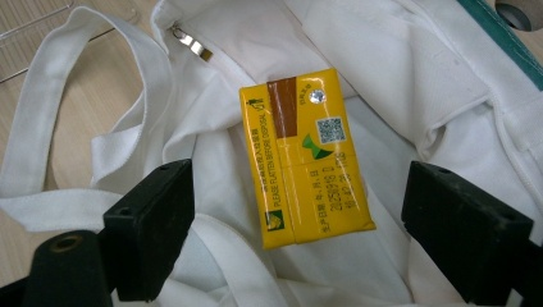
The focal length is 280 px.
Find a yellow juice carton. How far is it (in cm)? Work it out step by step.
Position in the image: (300, 149)
Edge pixels: (289, 78), (319, 238)
Size in the image = √((319 - 289)² + (238 - 78)²) = 163 px
Actual size ≈ 6.2 cm
Distance from the camera = focal length × actual size / size in the image = 280 × 6.2 / 163 = 10.7 cm
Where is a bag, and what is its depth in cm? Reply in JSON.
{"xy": [443, 101], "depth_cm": 16.3}
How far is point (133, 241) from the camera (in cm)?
6.3
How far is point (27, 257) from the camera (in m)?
0.191
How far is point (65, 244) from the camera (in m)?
0.061
